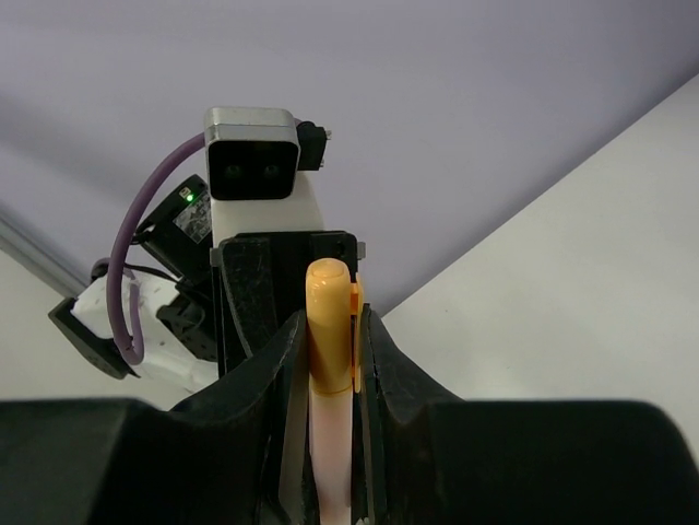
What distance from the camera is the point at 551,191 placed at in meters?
0.610

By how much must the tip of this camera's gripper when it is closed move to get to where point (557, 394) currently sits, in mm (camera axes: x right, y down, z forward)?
(191, 97, 238)

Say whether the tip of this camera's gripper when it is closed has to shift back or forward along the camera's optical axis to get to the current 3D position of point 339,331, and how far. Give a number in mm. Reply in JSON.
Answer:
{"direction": "back", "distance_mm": 28}

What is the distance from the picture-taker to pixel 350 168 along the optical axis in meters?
0.664

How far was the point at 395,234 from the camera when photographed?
716mm

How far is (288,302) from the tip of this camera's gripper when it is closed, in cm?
5.2

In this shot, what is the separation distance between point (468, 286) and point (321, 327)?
0.492m

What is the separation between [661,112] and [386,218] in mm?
400

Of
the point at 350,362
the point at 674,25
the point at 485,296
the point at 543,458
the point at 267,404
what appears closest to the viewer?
the point at 543,458

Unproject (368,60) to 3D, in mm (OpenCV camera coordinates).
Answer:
(24, -286, 600)

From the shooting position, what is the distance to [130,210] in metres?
0.260

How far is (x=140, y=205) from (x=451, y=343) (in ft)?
1.290

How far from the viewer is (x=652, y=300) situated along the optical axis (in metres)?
0.388

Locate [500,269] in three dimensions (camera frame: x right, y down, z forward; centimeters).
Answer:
(19.6, 0.5, 56.7)

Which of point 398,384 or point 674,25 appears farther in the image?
point 674,25

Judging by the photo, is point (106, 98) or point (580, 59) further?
point (580, 59)

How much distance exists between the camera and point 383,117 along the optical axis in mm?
635

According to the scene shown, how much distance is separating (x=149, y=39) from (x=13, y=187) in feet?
0.959

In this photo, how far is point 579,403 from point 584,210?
0.574 m

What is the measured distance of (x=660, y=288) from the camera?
391 mm

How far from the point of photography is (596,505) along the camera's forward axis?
2.9cm

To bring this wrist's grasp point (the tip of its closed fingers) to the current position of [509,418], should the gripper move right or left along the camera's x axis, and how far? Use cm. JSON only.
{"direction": "right", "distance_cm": 1.7}

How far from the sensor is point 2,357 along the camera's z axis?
25.89 inches

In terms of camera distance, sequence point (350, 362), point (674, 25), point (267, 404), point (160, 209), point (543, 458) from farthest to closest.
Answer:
point (674, 25)
point (160, 209)
point (350, 362)
point (267, 404)
point (543, 458)

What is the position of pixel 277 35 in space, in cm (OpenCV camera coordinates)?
(-9.9, -30.9, 57.5)

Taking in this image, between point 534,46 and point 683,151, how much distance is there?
248mm

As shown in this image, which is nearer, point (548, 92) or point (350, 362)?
point (350, 362)
